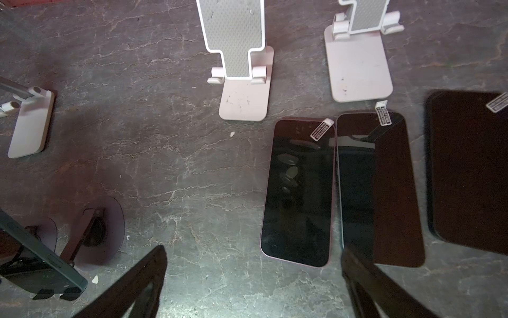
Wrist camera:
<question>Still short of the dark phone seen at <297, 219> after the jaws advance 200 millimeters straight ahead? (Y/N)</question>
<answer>N</answer>
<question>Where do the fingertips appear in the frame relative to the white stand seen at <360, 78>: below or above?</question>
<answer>below</answer>
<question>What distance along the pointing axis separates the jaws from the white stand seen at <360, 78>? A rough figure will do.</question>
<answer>17 centimeters</answer>
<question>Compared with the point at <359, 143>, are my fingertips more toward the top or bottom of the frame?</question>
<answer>bottom</answer>
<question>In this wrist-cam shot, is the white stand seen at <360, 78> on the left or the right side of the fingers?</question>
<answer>right</answer>
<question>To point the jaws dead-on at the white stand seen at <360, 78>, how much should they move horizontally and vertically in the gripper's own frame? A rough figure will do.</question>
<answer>13 centimeters to the right, 7 centimeters up</answer>
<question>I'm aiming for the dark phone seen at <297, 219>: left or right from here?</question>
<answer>right</answer>
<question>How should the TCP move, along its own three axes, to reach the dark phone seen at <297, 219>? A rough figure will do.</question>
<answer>5 centimeters to the right, 5 centimeters down, 8 centimeters forward</answer>
